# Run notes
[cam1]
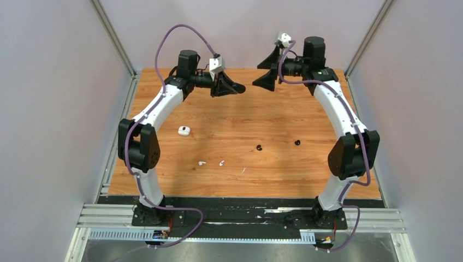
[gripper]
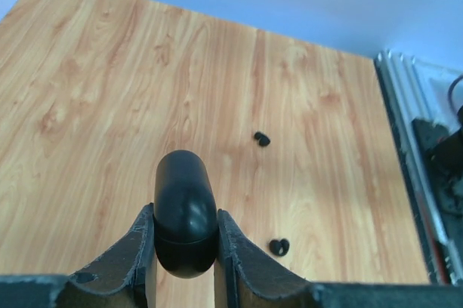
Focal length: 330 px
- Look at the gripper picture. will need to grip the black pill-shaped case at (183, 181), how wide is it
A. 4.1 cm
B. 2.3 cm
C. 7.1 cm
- B.
